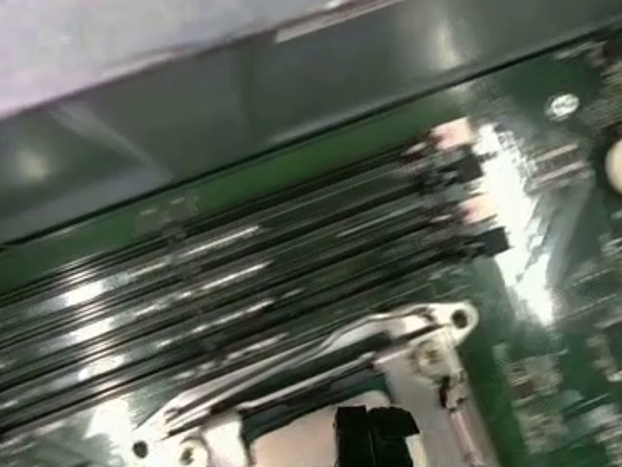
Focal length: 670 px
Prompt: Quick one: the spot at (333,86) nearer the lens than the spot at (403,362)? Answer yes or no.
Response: yes

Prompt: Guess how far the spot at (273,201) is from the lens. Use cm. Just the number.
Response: 18.4

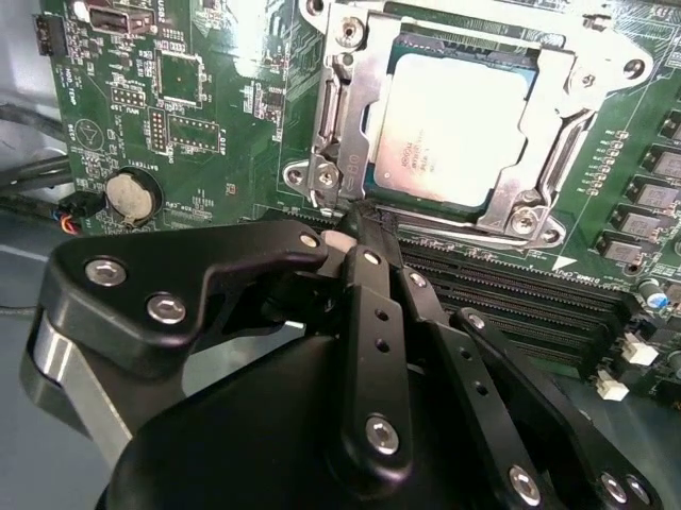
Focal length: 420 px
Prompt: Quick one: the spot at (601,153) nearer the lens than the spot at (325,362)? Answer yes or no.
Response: no

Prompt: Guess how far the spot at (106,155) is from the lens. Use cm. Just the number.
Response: 16.8

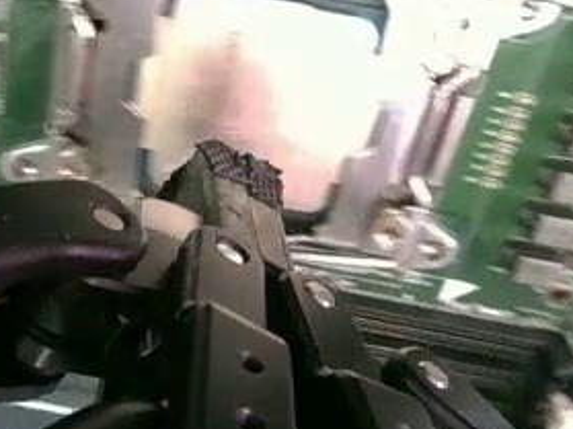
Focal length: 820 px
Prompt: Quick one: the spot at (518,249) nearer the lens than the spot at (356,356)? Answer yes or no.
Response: no

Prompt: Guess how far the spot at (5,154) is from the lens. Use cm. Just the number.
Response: 17.7

